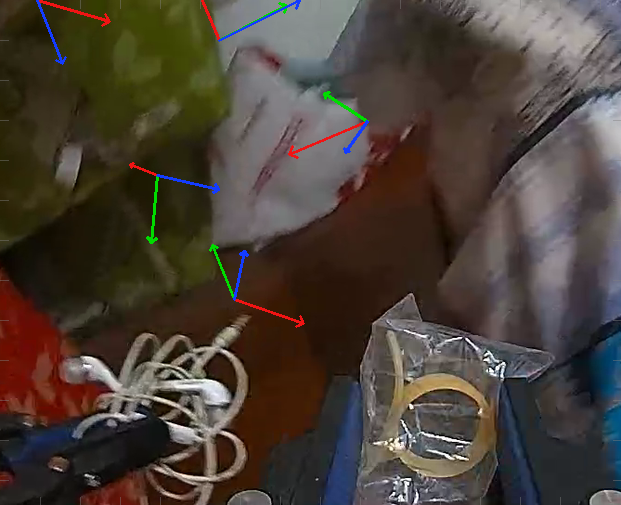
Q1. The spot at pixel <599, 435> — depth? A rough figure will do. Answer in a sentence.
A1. It's roughly 26 cm from the lens.

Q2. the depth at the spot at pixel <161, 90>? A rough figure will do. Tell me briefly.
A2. About 60 cm from the camera.

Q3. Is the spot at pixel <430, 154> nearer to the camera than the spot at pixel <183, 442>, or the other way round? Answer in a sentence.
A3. The spot at pixel <183, 442> is closest.

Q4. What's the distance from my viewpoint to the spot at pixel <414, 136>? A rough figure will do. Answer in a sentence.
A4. I'd say 103 cm.

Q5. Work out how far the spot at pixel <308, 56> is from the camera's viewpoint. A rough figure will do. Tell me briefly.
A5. Roughly 111 cm from the viewpoint.

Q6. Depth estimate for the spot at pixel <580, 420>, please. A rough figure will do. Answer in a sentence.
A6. It's about 29 cm away.

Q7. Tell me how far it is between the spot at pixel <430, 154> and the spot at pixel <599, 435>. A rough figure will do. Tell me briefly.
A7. About 28 cm, straight-line.

